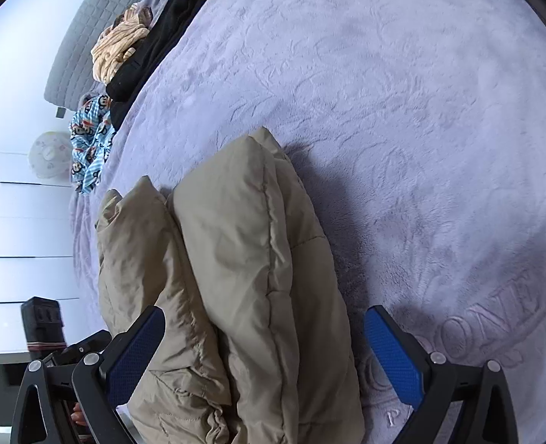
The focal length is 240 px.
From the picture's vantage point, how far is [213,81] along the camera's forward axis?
293 mm

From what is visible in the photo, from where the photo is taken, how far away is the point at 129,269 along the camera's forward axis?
5.45 inches

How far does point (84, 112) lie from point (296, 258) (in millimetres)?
1061

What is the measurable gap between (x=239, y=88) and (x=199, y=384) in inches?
11.67

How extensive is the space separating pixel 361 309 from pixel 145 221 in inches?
6.46

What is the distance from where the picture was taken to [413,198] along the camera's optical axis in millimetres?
137

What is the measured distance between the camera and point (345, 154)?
0.558 ft

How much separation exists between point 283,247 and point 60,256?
2.266 meters

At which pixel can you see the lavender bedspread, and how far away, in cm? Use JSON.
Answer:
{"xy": [405, 113], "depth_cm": 14.3}

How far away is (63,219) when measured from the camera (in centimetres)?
156.5

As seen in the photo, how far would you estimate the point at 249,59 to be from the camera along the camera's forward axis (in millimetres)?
250

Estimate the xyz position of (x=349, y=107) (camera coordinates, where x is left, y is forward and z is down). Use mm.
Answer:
(-63, 171, -94)

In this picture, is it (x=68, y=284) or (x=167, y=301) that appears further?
(x=68, y=284)

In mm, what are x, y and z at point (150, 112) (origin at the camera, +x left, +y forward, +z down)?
(273, 446, -257)

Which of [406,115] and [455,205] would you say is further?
[406,115]

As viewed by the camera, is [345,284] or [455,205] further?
[345,284]

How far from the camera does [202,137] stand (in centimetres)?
29.6

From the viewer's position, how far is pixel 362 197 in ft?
0.521
